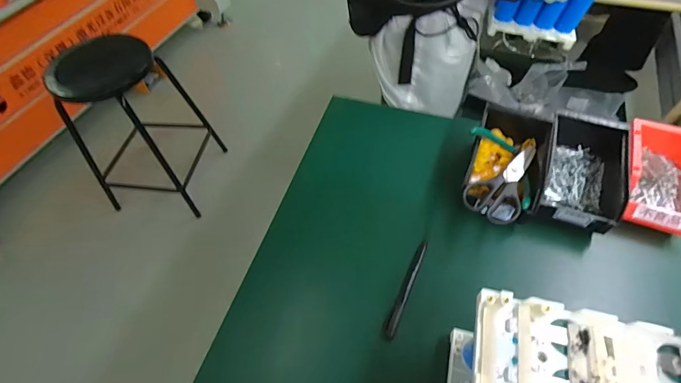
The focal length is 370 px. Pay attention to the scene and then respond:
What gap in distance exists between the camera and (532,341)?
32.3cm

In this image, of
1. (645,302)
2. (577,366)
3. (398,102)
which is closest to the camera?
(577,366)

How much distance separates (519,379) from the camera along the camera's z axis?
30.6 cm

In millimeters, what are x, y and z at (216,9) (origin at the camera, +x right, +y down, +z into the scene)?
(-802, -1172, 2395)

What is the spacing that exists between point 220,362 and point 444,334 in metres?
0.282

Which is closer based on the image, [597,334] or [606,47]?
[597,334]

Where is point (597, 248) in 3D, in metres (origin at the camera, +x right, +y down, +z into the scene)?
(0.374, 0.083, 0.540)

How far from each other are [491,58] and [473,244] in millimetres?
1476

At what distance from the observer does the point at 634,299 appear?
50.2 cm

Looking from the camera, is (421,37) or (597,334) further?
(421,37)

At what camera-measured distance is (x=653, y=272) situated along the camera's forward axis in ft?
1.698

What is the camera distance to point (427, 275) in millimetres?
512

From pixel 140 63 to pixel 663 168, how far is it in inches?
54.25

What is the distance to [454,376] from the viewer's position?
1.371 feet

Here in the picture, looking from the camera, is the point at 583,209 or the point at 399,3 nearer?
the point at 583,209

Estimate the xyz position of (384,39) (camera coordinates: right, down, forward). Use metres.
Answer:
(0.103, -0.356, 0.867)

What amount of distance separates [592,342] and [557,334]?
2.8 cm

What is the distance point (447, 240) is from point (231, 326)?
1.062 ft

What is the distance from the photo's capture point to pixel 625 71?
1.717m

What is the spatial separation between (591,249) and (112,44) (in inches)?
53.27

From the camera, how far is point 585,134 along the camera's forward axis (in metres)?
0.633

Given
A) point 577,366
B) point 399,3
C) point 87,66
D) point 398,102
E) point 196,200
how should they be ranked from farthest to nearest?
point 196,200 → point 87,66 → point 398,102 → point 399,3 → point 577,366

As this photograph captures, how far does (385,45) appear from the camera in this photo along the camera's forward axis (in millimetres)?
871
